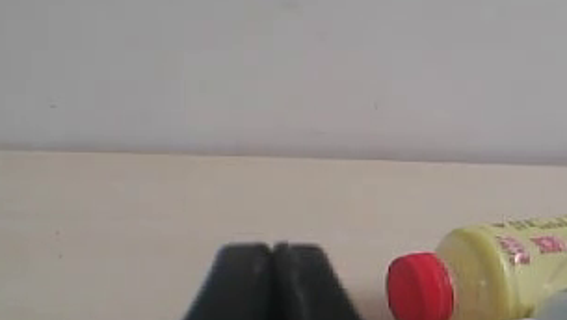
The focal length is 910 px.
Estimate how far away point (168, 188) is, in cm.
65.5
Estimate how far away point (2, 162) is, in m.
0.67
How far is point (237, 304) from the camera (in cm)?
9.8
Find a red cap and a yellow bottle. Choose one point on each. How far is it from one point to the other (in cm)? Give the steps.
Red cap: pixel (419, 291), depth ≈ 49.1 cm
Yellow bottle: pixel (486, 278), depth ≈ 48.9 cm
Difference across the image ≈ 3.6 cm
Depth difference = 49.1 - 48.9 = 0.2 cm
Straight-line distance = sqrt(difference across the image^2 + depth difference^2) = sqrt(3.6^2 + 0.2^2) = 3.6 cm
